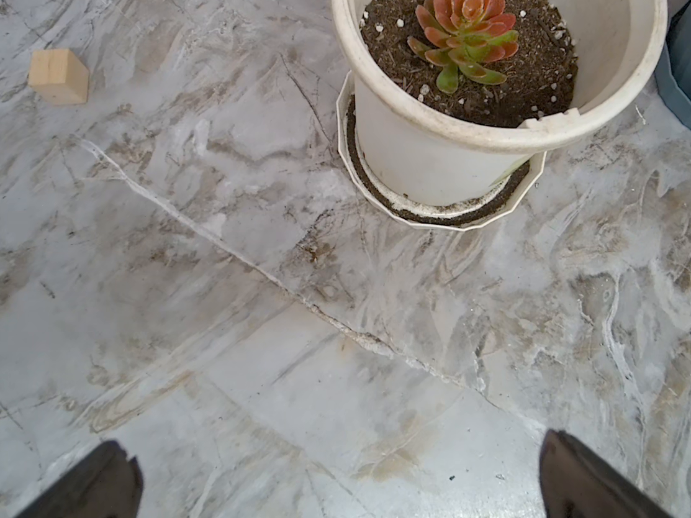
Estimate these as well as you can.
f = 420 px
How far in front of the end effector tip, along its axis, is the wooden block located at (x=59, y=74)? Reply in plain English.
Along where the gripper points, the separation between its tips and the wooden block located at (x=59, y=74) is 0.279 m.

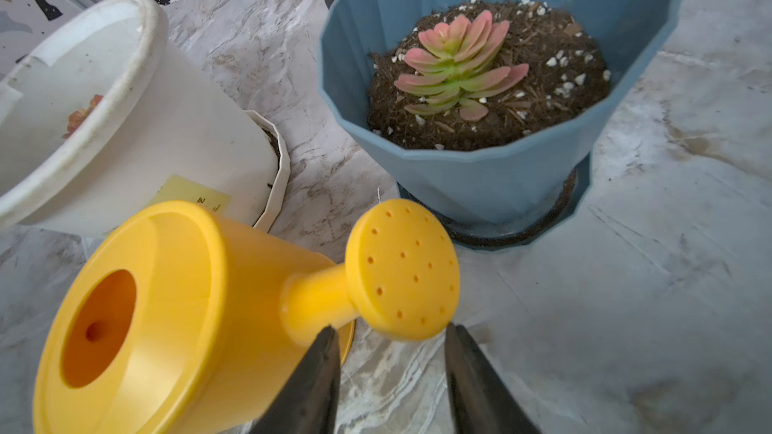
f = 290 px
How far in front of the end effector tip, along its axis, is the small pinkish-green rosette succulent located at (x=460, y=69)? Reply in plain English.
Along where the gripper points, the separation between its tips and the small pinkish-green rosette succulent located at (x=460, y=69) is 0.090 m.

